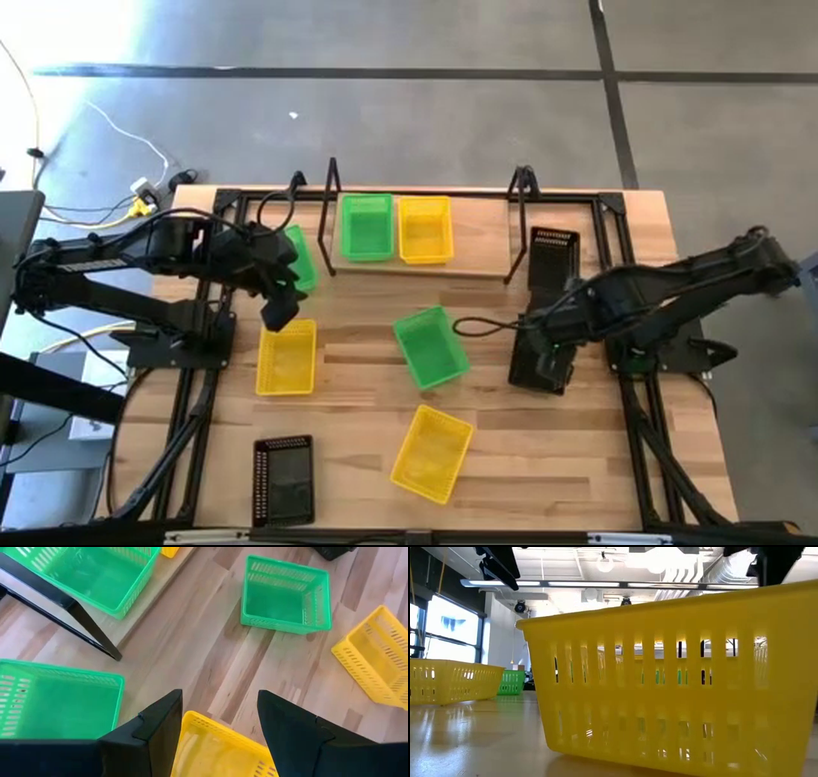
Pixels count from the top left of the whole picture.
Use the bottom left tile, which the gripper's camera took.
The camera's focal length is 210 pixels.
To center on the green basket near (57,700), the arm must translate left.
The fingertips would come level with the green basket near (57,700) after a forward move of 0.16 m.
